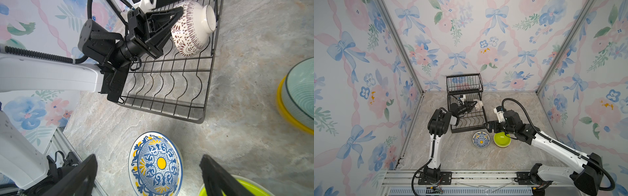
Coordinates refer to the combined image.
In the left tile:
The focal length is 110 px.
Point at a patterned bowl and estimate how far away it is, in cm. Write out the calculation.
Pixel: (188, 34)
Endpoints: (172, 26), (213, 31)
Size in pixels = √((213 - 172)² + (31 - 26)²) = 41 px
Actual size ≈ 8.3 cm
Distance = focal length · actual size / size in pixels = 110 · 8.3 / 41 = 22.3 cm
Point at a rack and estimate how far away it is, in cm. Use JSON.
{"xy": [200, 120], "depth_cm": 27.3}
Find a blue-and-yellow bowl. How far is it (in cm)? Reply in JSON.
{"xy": [156, 164], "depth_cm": 26.2}
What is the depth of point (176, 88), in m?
0.327
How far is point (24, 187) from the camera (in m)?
0.288
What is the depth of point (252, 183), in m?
0.147
